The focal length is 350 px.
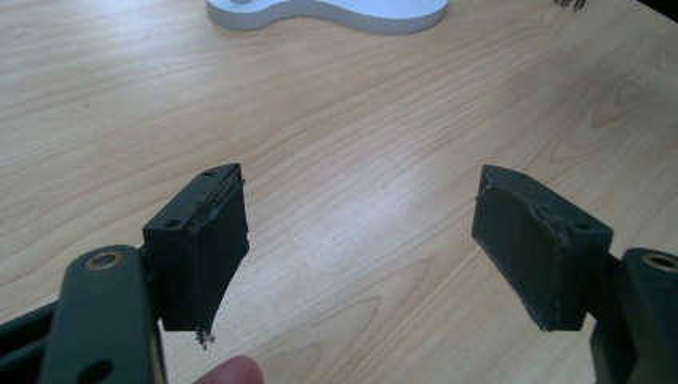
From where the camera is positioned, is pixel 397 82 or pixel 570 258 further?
pixel 397 82

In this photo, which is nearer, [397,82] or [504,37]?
[397,82]

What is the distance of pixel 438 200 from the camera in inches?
9.01

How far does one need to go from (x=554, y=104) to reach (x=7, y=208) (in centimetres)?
39.5

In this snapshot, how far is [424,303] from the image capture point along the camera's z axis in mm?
190

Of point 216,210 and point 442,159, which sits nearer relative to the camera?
point 216,210

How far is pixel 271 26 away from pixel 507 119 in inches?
8.51

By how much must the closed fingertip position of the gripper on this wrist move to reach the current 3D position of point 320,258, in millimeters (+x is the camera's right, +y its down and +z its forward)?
(-15, 42, 87)

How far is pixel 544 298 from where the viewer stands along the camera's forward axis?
0.257 feet

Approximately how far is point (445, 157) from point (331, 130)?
0.08m

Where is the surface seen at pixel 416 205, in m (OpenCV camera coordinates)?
(0.050, 0.009, 0.224)

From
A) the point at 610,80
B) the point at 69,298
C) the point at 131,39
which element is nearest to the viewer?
the point at 69,298

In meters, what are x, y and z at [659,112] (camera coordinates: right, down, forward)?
(0.300, -0.074, 0.323)

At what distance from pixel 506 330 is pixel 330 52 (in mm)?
243

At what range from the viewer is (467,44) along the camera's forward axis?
335 mm

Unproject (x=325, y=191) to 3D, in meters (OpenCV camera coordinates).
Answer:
(-0.009, -0.001, 0.219)

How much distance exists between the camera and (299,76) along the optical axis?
27.3 centimetres

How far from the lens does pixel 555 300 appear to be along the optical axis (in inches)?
2.98

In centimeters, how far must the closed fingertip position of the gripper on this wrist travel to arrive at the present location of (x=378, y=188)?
12.1

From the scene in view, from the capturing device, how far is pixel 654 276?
0.06 metres

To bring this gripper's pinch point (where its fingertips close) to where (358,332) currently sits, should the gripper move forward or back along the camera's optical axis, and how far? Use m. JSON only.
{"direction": "forward", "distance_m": 0.069}

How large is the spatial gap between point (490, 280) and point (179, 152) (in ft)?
0.67

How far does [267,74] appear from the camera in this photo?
269 mm

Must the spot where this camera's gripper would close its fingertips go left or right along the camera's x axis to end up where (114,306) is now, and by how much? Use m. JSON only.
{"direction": "left", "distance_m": 0.043}

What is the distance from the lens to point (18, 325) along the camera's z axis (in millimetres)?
61

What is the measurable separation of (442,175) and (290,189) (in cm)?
10.5

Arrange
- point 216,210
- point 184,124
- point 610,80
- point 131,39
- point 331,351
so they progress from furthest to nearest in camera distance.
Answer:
point 610,80 > point 131,39 > point 184,124 > point 331,351 > point 216,210
